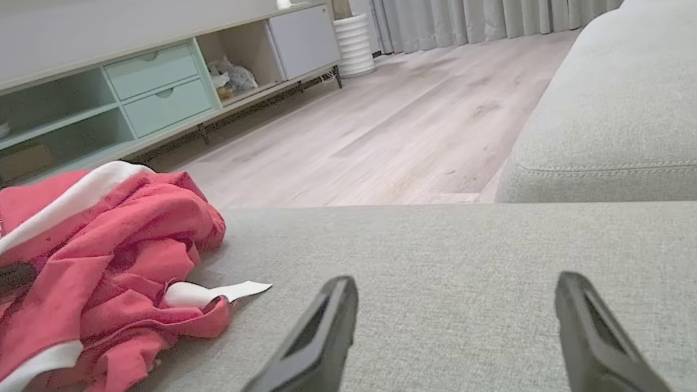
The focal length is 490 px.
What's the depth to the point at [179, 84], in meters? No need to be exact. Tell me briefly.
Somewhere near 2.3 meters.

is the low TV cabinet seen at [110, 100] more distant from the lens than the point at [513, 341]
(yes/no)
yes

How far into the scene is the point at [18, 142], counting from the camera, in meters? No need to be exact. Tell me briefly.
Maybe 1.9 meters.

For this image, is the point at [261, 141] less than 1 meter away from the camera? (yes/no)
no

